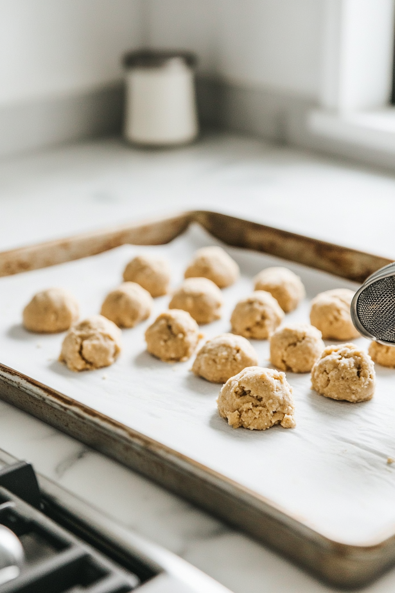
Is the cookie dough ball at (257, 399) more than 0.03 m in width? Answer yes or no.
yes
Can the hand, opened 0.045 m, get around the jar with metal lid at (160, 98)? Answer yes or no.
no
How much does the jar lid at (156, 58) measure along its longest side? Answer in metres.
0.080 m
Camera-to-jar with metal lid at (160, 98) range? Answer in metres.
1.163 m
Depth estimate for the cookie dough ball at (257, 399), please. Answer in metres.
0.726 m
